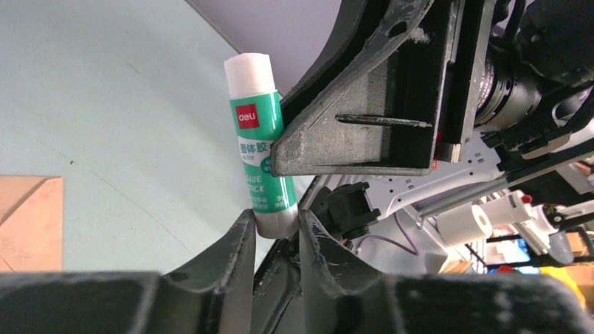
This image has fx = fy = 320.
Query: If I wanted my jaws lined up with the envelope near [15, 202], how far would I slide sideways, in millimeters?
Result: About 322 mm to the left, I think.
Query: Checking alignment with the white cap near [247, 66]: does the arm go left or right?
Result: The white cap near [247, 66]? left.
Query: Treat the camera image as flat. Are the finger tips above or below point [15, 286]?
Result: The finger tips appear above point [15, 286] in the camera image.
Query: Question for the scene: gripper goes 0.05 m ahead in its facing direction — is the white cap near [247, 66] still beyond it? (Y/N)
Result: N
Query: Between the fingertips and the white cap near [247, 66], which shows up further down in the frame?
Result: In the frame, the fingertips appear further down.
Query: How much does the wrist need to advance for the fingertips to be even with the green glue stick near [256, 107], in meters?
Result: 0.018 m.
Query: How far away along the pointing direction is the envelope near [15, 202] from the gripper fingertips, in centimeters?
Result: It's 14.0 cm.
